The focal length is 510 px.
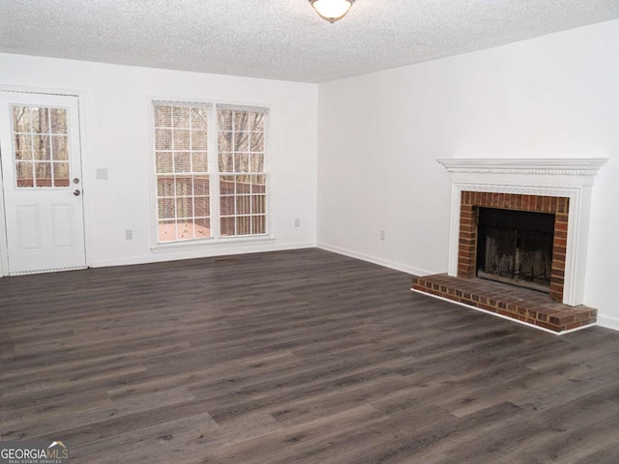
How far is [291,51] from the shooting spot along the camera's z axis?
540 centimetres

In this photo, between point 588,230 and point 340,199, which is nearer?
point 588,230

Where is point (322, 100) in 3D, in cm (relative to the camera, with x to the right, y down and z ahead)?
(20, -199, 768)

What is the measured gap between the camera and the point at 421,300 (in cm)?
498

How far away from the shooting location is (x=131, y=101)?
21.0 feet

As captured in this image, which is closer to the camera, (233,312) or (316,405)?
(316,405)

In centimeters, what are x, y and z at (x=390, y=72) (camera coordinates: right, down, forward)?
(100, -198, 630)

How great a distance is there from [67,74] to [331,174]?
3690 mm

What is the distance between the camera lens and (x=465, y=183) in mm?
5227

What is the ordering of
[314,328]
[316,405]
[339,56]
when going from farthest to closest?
1. [339,56]
2. [314,328]
3. [316,405]

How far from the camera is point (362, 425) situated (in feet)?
8.56

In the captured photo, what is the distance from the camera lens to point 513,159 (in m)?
4.82

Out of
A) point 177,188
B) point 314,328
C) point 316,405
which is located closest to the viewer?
point 316,405

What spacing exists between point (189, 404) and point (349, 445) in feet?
3.11

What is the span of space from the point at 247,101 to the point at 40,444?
5.56 m

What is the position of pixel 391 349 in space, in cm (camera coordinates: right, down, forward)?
(59, 85, 369)

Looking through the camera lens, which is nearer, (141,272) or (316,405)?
(316,405)

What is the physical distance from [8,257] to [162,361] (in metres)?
3.56

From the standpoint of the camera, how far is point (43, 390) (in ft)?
9.77

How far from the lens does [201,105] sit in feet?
22.6

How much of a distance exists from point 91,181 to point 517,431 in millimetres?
5493

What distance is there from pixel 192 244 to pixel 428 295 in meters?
3.38

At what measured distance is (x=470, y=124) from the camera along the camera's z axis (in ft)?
17.5
